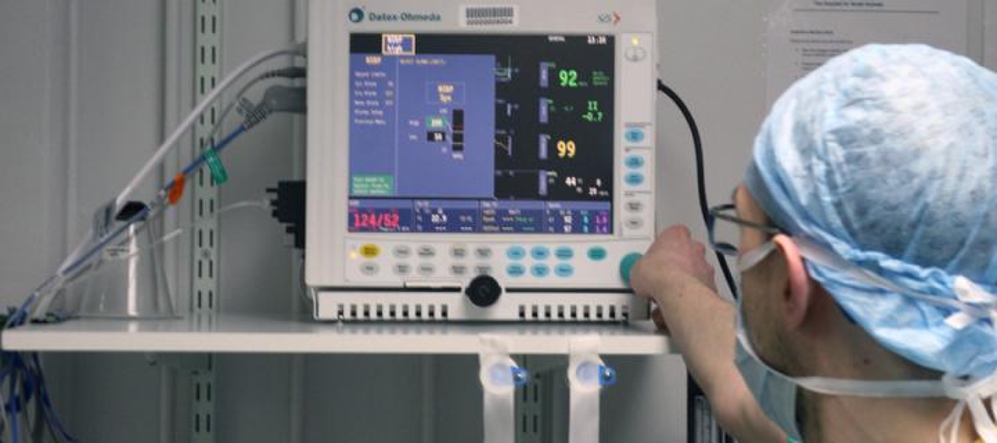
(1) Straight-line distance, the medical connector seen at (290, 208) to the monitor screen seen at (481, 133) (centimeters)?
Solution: 20
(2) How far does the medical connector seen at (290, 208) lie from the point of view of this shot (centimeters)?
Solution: 142
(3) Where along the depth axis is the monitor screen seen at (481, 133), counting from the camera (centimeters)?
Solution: 139
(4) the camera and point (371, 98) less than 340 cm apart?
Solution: yes
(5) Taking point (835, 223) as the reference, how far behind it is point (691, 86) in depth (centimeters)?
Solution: 60
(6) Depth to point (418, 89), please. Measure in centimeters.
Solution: 139
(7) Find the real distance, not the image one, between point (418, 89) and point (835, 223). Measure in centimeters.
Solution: 48
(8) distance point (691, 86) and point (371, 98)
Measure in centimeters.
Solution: 42
